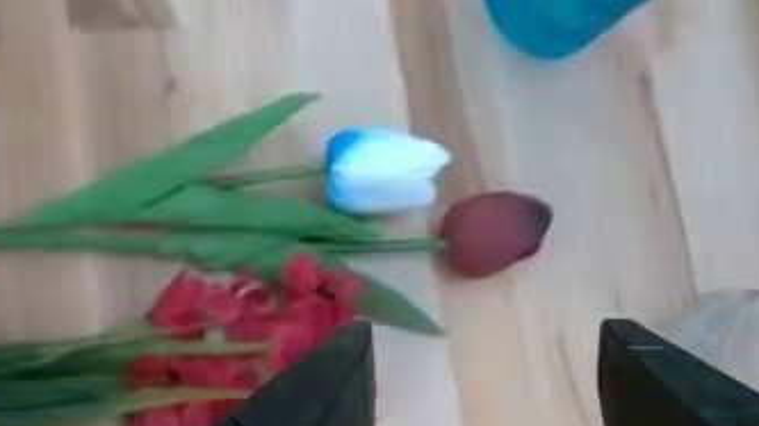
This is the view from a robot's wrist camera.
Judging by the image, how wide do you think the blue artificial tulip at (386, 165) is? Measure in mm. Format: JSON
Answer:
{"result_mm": 43}
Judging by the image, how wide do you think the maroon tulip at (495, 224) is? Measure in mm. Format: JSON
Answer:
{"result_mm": 30}
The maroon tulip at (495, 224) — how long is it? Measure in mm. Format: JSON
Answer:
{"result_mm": 48}
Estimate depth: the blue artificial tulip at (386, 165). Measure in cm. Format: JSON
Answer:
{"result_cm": 27.5}
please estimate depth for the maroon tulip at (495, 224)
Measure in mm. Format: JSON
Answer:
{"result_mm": 297}
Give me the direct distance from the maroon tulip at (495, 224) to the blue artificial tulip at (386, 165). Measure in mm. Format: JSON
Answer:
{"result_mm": 53}
